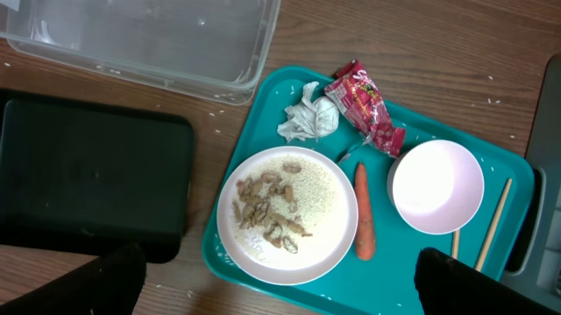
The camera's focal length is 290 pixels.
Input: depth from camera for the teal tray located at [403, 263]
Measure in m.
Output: 0.407
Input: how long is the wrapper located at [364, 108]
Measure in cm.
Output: 13.4
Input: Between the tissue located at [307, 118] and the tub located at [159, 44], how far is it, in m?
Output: 0.220
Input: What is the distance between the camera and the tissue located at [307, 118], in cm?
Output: 36.0
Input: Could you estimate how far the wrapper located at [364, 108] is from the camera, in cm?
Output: 36.4
